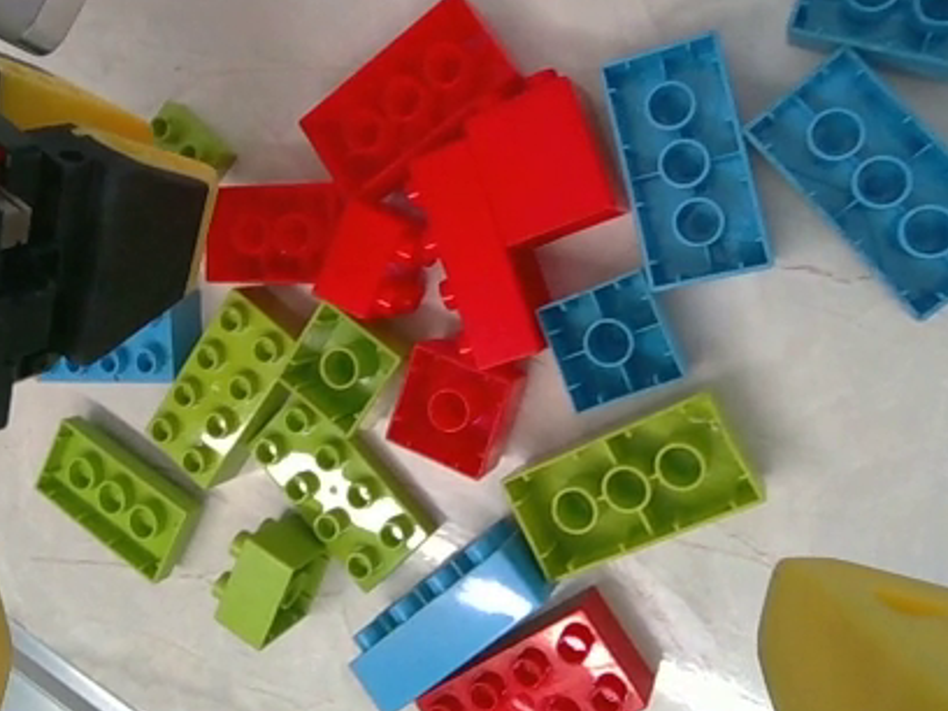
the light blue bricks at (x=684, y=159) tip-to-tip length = 6.3 cm
